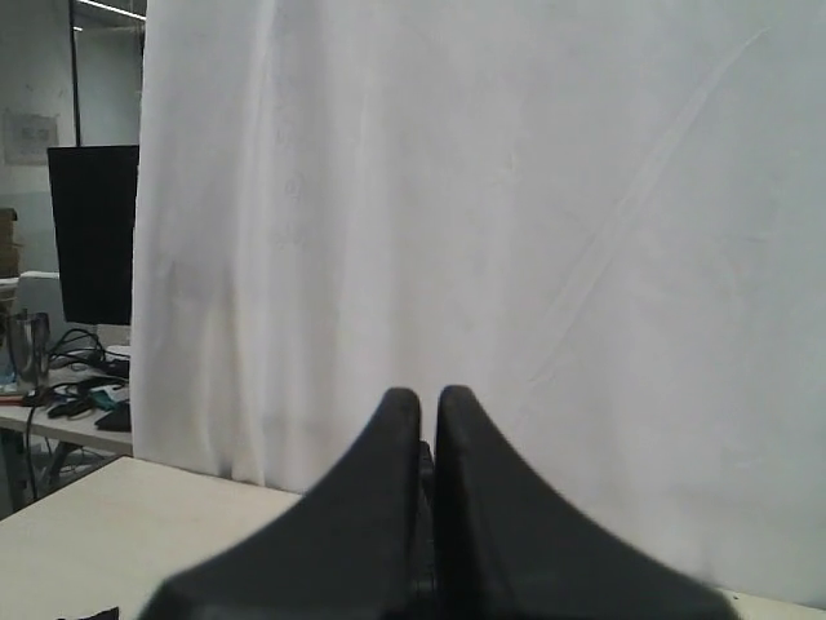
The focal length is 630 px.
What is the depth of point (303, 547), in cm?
6.4
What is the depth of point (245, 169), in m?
0.91
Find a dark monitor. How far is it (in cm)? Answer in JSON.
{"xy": [93, 180], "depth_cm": 132.9}
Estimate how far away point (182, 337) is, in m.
1.01
